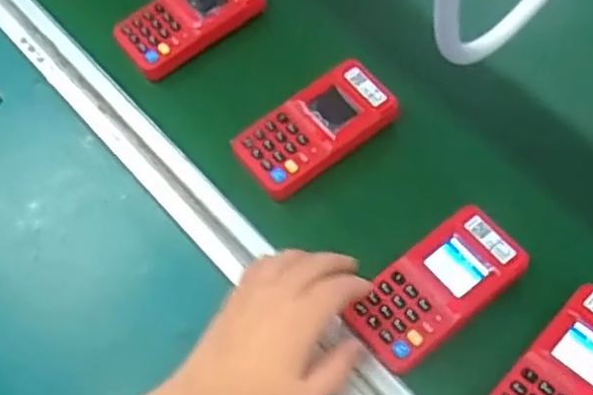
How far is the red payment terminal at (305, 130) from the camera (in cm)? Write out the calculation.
Edge pixels: (251, 175), (380, 82)
Actual size ≈ 12.3 cm
Size in pixels = √((380 - 251)² + (175 - 82)²) = 159 px
Focal length ≈ 740 px
Depth = focal length × actual size / size in pixels = 740 × 12.3 / 159 = 57.2 cm
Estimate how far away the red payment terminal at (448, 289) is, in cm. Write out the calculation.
Edge pixels: (367, 346), (502, 229)
Actual size ≈ 12.0 cm
Size in pixels = √((502 - 367)² + (346 - 229)²) = 179 px
Depth = focal length × actual size / size in pixels = 740 × 12.0 / 179 = 49.6 cm
